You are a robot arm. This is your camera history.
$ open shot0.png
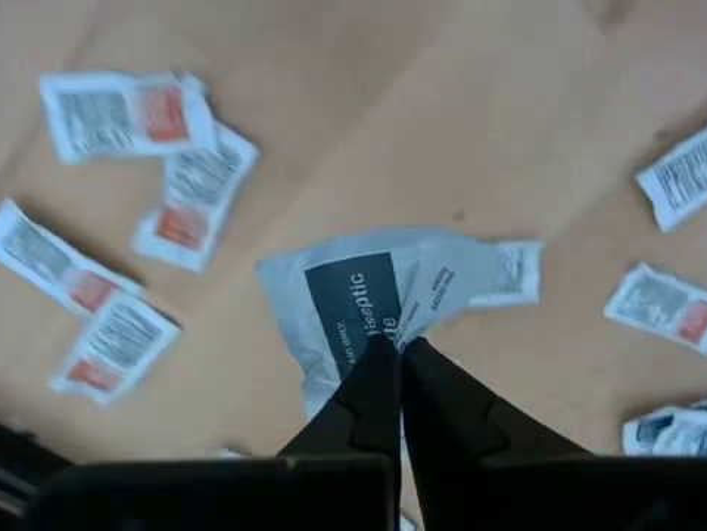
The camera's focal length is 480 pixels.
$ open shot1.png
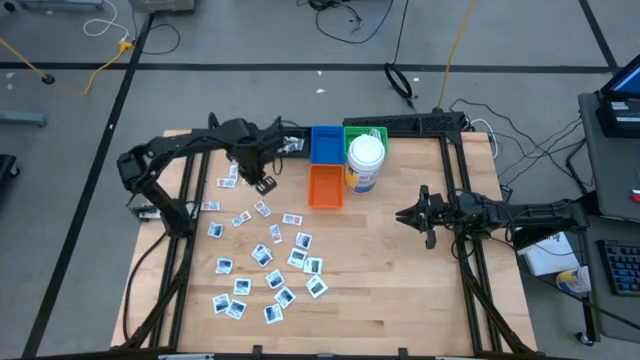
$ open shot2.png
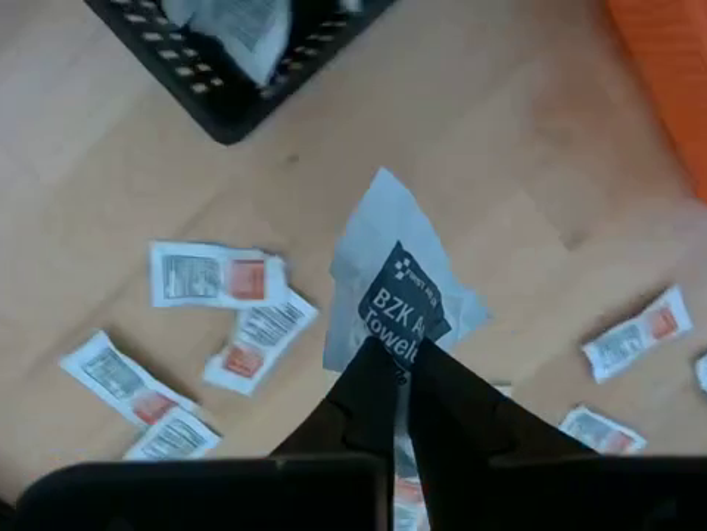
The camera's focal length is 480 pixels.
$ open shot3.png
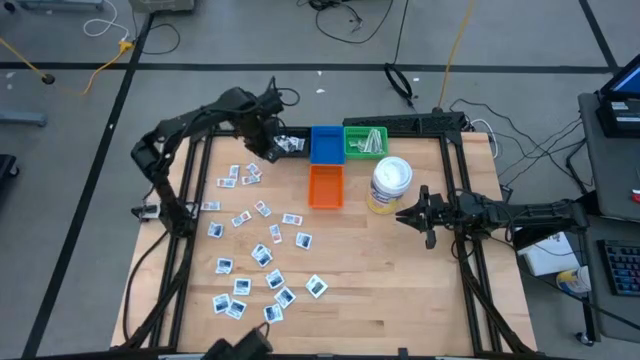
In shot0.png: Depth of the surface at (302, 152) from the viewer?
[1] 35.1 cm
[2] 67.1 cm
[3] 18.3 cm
3
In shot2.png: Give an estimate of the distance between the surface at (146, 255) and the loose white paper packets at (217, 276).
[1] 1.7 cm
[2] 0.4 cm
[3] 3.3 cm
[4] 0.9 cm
3
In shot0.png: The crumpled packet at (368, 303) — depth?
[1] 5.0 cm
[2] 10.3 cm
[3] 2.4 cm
2
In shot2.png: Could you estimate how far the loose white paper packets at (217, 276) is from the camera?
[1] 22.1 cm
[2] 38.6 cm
1
